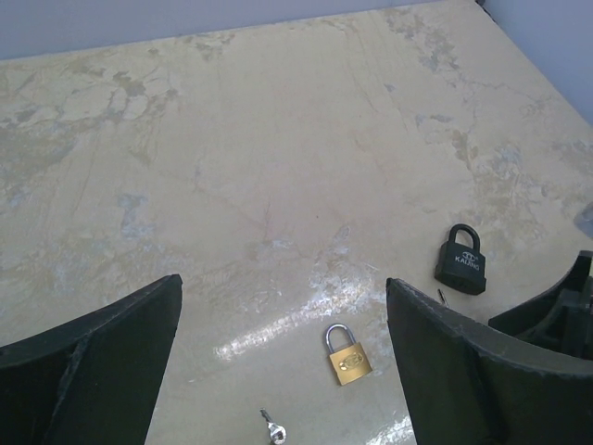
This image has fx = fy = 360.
Input: which direction does the black padlock need to go to line up with the gripper, right or left as seen in the picture?
Output: left
Input: Where the black padlock is the reference, is the key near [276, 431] right or left of it in the photo?
Output: left
Input: Hey, if I nudge the gripper 3 inches forward, are the fingertips going to end up past the black padlock? (Y/N)
Output: N
